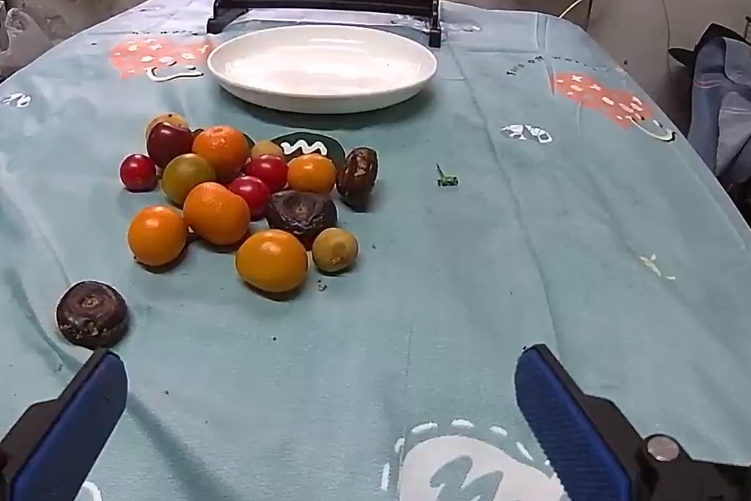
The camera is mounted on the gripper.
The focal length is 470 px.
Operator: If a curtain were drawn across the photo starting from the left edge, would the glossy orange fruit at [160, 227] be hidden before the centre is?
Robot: Yes
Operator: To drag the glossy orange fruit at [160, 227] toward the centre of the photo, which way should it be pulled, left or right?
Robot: Right
